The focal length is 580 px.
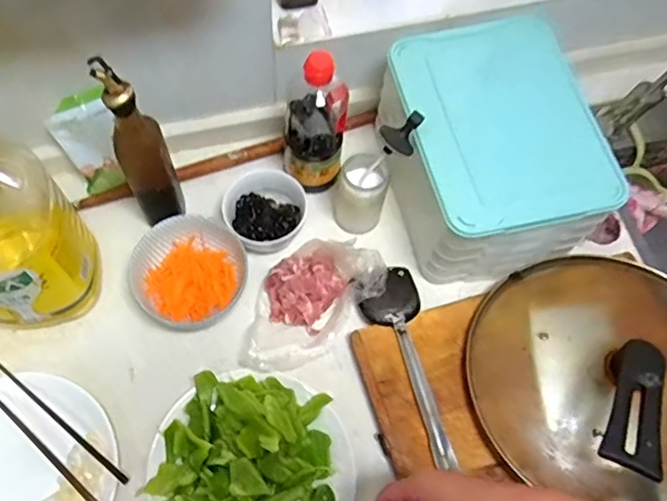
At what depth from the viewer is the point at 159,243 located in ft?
2.513

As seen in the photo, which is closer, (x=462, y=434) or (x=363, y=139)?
(x=462, y=434)

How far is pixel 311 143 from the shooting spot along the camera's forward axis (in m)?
0.746

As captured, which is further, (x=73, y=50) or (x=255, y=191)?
(x=255, y=191)

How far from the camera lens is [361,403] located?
0.741m

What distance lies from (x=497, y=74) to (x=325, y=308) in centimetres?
36.1

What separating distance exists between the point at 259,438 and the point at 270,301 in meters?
0.193

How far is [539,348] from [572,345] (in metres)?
0.035

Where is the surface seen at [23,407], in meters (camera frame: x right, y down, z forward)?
(-0.383, 0.194, 0.672)

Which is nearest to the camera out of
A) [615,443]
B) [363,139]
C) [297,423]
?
[615,443]

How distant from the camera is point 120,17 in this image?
2.206 feet

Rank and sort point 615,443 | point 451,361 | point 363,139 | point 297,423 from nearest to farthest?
1. point 615,443
2. point 297,423
3. point 451,361
4. point 363,139

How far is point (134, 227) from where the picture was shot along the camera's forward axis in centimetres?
81.3

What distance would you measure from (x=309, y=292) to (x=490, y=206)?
24.6 cm

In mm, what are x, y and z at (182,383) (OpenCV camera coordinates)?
(-196, 172, 727)

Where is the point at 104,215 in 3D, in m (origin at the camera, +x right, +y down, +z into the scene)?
(-0.330, -0.051, 0.806)

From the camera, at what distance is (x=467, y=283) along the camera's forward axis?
2.677ft

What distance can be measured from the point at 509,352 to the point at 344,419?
218 mm

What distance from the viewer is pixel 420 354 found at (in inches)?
28.85

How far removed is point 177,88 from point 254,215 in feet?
0.664

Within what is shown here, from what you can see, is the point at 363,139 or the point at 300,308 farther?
the point at 363,139

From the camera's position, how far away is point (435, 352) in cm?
73.6

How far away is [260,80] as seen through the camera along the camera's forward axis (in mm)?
790
